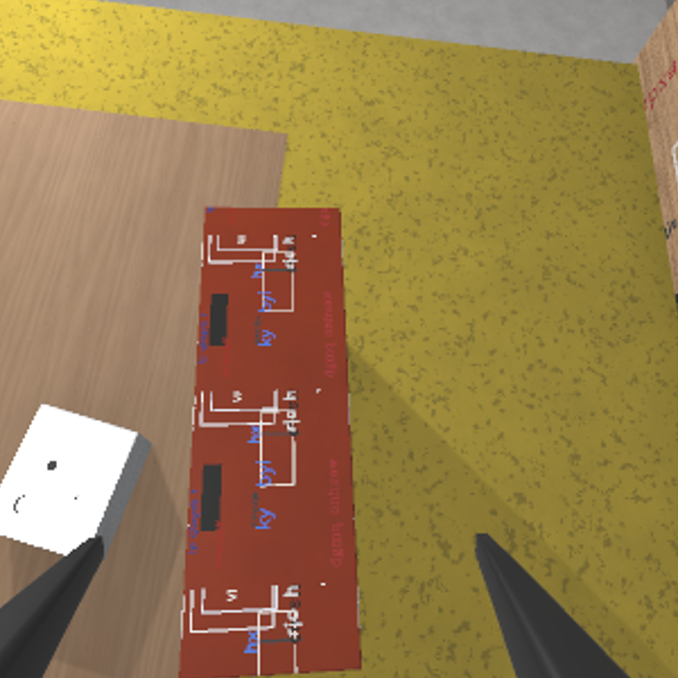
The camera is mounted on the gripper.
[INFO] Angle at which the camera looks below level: 70°
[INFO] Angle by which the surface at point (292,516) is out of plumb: 90°
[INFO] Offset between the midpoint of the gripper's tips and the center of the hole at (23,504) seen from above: 0.194 m
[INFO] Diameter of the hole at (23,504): 0.013 m
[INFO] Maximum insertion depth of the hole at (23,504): 0.007 m
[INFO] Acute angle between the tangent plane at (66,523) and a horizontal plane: 0°
